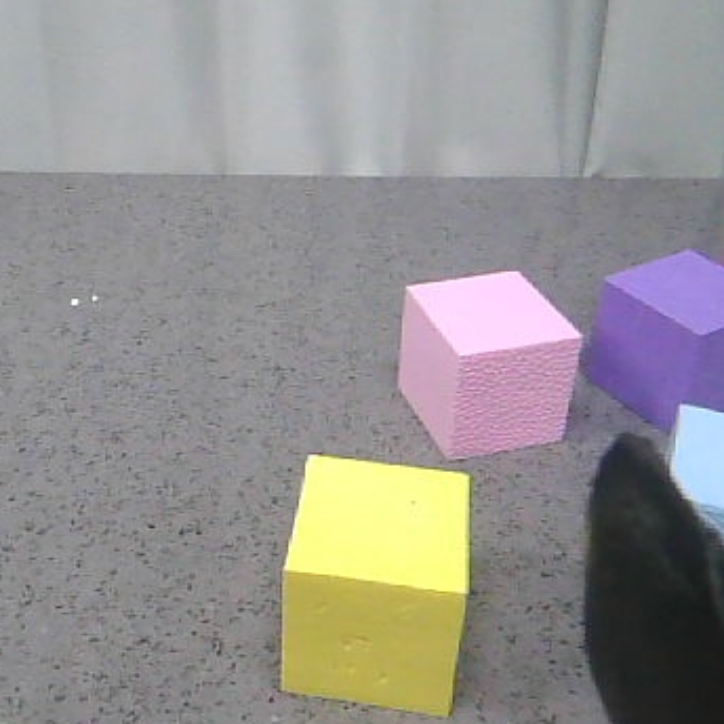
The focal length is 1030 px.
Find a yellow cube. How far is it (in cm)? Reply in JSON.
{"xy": [377, 562], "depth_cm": 34.1}
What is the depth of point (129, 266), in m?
0.635
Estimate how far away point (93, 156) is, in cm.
74.3
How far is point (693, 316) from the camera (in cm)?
47.5
